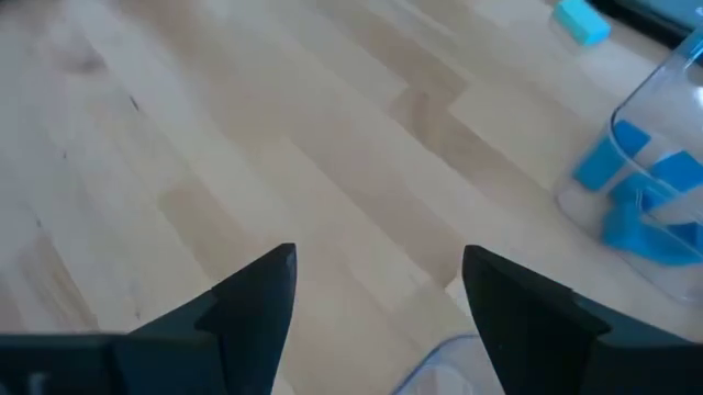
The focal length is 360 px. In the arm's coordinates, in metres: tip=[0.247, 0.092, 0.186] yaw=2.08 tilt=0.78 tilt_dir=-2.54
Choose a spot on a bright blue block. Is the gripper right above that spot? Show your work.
Bright blue block: at (579, 18)
Where the gripper would land: (385, 317)
Gap right in the picture: about 0.230 m
Gap up in the picture: about 0.322 m
Picture right, in the arm's axes = (cos(yaw), sin(yaw)) = (cos(2.08), sin(2.08)) = (-0.487, 0.873)
Picture up, in the arm's axes = (-sin(yaw), cos(yaw)) = (-0.873, -0.487)
Move = gap right * picture right + gap up * picture up = 0.230 * (-0.487, 0.873) + 0.322 * (-0.873, -0.487) = (-0.393, 0.044) m
New position = tip + move = (0.247, 0.092) + (-0.393, 0.044) = (-0.146, 0.136) m
Distance to move = sqrt((-0.393)^2 + 0.044^2) = 0.395 m
Lined up (within 0.02 m)? 0.395 >= 0.02, so no
